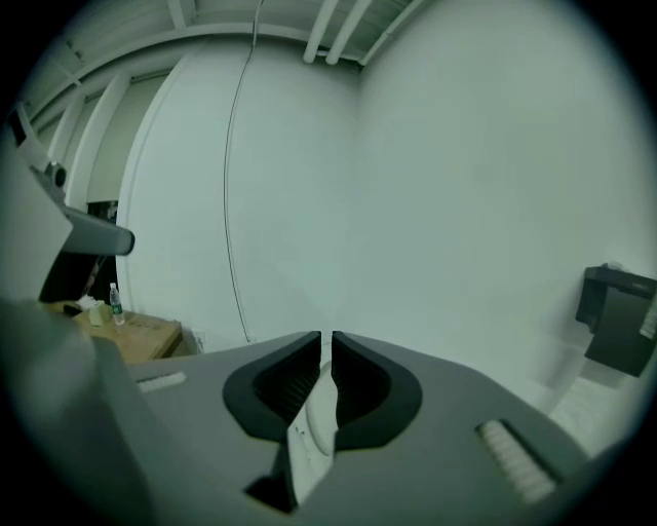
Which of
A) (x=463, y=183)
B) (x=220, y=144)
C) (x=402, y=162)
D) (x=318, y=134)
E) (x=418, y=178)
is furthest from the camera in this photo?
(x=318, y=134)

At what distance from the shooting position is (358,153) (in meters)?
0.920

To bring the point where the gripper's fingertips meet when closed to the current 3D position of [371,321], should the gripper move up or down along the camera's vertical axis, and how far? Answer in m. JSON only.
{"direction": "down", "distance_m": 0.257}

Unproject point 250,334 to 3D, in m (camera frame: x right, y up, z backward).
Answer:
(-0.489, -0.476, -0.868)

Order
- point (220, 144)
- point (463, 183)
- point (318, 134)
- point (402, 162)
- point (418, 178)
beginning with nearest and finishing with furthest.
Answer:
1. point (463, 183)
2. point (418, 178)
3. point (402, 162)
4. point (220, 144)
5. point (318, 134)

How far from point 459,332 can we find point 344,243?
2.551ft

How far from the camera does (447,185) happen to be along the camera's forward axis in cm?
39.9

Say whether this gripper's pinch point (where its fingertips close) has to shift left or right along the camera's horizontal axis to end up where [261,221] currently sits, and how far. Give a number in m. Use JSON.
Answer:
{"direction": "left", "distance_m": 0.372}

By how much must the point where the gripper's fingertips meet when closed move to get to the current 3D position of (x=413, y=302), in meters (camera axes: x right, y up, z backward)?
(0.312, -0.104, -0.404)

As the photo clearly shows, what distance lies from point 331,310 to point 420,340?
2.114 feet

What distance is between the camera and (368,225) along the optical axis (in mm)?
809

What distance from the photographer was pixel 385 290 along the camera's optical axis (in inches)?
25.97

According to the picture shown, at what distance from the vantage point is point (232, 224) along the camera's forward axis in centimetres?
77.5

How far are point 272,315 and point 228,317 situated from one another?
273 mm

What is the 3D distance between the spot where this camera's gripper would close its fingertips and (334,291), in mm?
924

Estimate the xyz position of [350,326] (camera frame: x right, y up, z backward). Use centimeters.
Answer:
(13.4, -41.0, -90.0)

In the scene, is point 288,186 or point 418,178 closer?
point 418,178

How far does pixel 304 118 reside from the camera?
818 millimetres

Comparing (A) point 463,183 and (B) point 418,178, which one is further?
(B) point 418,178

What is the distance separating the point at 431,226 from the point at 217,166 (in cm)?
109.3

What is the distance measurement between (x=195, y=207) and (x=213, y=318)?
0.663m

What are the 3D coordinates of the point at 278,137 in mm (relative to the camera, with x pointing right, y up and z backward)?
(-305, 746, -788)

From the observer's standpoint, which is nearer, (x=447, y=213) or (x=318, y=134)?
(x=447, y=213)

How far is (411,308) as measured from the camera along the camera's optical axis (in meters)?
0.516

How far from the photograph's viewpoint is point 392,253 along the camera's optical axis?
638 millimetres

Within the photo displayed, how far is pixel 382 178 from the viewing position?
70.9cm

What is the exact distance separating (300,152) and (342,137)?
336mm
